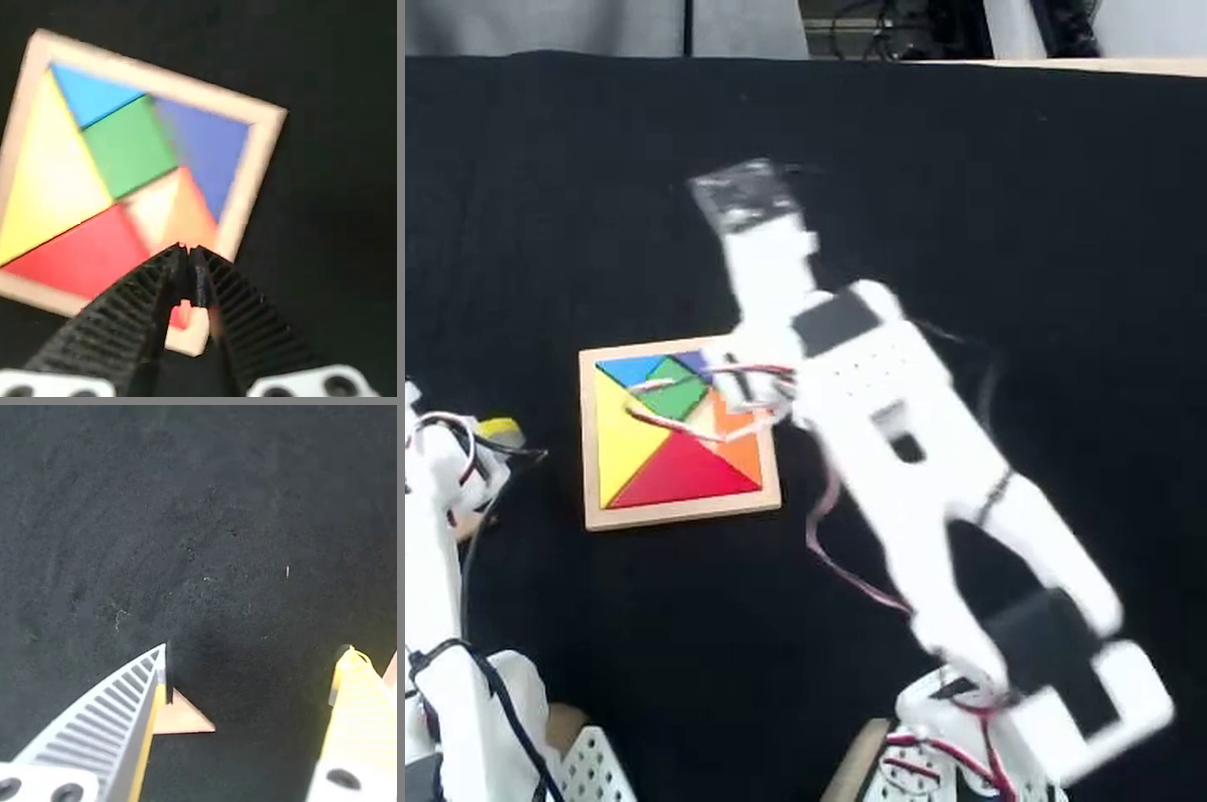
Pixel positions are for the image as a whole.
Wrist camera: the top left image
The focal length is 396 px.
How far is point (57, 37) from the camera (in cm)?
18.2
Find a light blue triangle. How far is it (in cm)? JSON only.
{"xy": [94, 92], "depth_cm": 18.3}
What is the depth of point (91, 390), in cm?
7.4
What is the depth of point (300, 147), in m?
0.181
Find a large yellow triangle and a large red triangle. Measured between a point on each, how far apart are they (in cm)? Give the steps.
Large yellow triangle: pixel (55, 193), depth ≈ 18.8 cm
Large red triangle: pixel (81, 257), depth ≈ 19.1 cm
Gap across the image ≈ 3.3 cm
Depth gap = 19.1 - 18.8 = 0.3 cm
Total distance = sqrt(gap across the image^2 + depth gap^2) = sqrt(3.3^2 + 0.3^2) = 3.3 cm
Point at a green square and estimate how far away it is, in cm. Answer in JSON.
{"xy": [128, 157], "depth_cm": 18.4}
